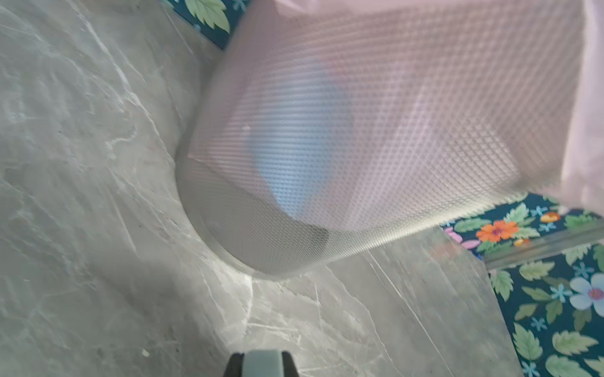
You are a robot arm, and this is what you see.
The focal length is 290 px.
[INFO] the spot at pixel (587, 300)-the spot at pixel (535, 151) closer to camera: the spot at pixel (535, 151)
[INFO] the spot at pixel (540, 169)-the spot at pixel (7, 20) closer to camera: the spot at pixel (540, 169)
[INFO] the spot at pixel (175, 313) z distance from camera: 8.6 in
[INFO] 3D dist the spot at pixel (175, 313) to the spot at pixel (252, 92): 6.9 in
